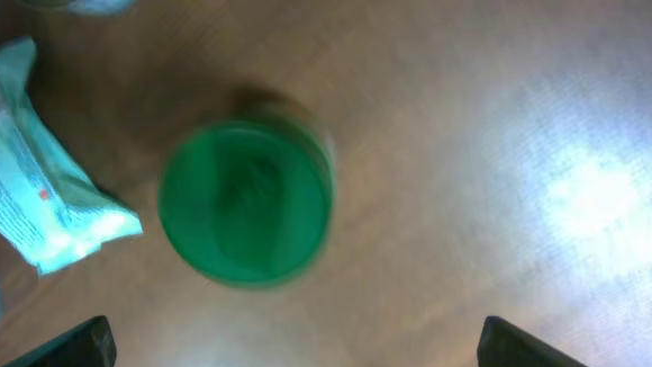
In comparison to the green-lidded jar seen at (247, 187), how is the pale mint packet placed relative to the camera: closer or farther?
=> Farther
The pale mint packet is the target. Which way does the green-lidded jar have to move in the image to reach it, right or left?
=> Left
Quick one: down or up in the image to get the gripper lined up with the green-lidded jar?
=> Up
